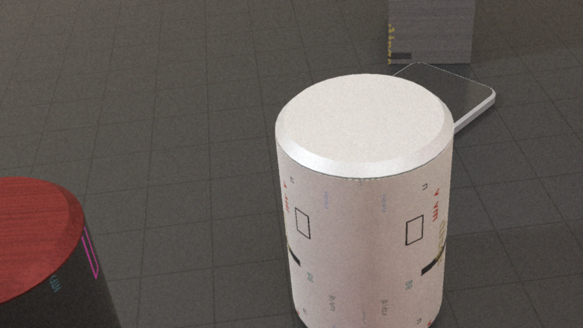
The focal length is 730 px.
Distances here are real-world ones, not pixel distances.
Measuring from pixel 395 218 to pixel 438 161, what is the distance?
0.094 ft

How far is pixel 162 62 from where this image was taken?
1.908ft

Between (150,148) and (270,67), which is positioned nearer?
(150,148)

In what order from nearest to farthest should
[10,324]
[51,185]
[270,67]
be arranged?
[10,324] → [51,185] → [270,67]

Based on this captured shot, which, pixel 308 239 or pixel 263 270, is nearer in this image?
pixel 308 239

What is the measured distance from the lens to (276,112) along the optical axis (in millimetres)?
511

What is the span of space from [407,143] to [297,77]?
0.271m

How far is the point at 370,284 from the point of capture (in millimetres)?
311

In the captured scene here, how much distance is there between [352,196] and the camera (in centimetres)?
28.2

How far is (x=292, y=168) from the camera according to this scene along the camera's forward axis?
29.3 centimetres

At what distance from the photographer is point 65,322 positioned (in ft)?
0.796

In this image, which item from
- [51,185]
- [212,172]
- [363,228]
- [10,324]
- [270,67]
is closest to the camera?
[10,324]

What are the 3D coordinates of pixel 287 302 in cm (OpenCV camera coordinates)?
(-0.2, 7.0, 37.0)

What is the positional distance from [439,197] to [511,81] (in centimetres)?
25.0

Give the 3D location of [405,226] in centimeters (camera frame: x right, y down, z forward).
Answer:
(4.6, 2.5, 29.4)

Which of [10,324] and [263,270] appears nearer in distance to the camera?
[10,324]

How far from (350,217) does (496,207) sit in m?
0.157

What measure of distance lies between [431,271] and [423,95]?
7.7 centimetres

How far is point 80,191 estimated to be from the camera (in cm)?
45.6

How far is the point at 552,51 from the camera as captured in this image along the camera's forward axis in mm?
549

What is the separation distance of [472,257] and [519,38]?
0.812 feet

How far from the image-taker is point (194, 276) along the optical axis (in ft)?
1.279

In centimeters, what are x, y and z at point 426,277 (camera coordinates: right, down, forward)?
(5.9, 5.0, 32.2)
